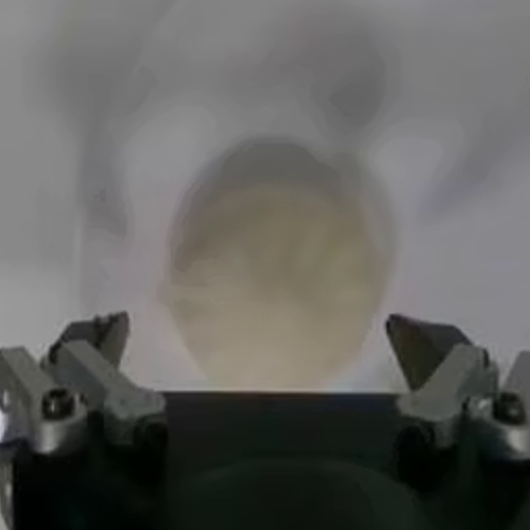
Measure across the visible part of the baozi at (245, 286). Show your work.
True span ≈ 8.9 cm
Edge pixels: (167, 286), (383, 286)
Apparent span = 383 - 167 = 216 px
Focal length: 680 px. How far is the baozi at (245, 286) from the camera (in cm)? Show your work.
Depth = focal length · true span / apparent span = 680 · 8.9 / 216 = 28.0 cm
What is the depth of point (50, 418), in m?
0.144
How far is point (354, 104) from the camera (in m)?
0.278
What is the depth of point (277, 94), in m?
0.275
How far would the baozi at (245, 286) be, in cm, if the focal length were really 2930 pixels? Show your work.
Depth = focal length · true span / apparent span = 2930 · 8.9 / 216 = 120.7 cm
